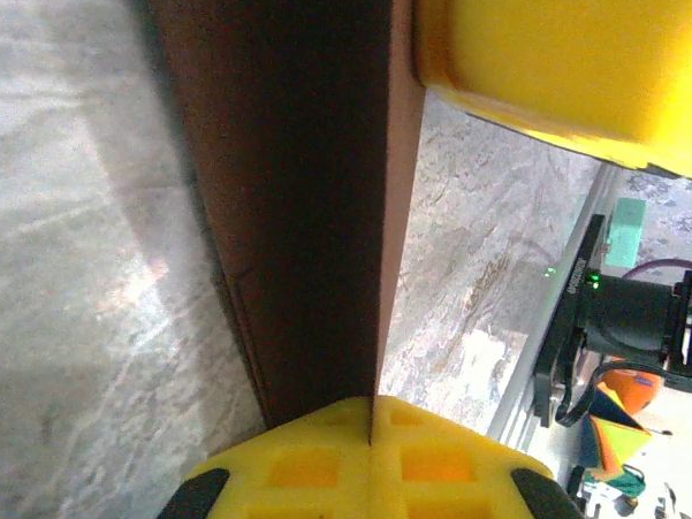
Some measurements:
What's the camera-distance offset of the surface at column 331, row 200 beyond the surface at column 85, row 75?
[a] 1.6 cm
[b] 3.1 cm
[b]
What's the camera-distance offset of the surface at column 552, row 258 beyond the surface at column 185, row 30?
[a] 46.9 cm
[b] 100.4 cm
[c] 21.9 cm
[c]
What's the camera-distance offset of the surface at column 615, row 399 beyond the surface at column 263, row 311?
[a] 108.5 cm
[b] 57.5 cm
[b]
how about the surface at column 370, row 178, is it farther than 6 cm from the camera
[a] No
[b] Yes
[b]
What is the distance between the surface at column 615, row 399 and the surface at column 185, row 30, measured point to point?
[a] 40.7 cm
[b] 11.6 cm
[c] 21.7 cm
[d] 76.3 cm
[d]
